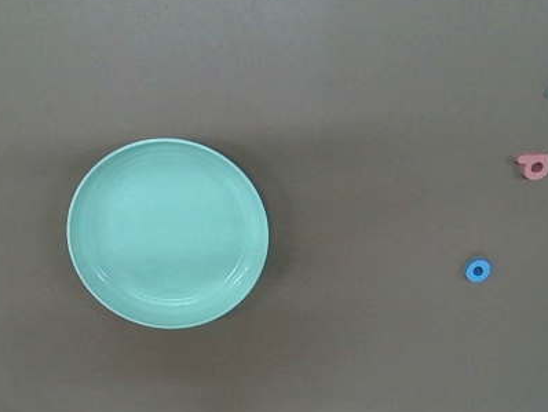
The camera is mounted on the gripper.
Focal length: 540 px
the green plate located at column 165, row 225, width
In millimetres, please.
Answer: roughly 197 millimetres
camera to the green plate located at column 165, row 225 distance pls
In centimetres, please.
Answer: roughly 54.2 centimetres
